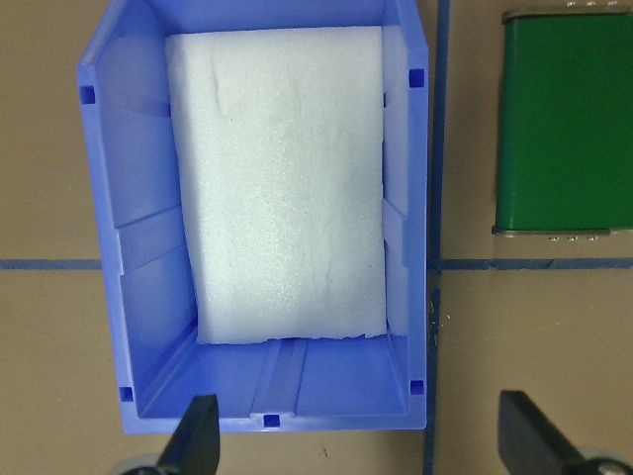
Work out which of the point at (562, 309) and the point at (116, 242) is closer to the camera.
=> the point at (116, 242)
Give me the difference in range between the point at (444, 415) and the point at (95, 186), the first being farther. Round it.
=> about 17 cm
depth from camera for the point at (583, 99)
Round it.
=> about 33 cm
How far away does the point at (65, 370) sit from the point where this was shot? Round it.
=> about 45 cm
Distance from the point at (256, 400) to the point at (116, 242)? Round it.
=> about 14 cm
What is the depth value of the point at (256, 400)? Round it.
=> about 32 cm
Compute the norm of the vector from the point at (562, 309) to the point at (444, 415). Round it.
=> about 15 cm
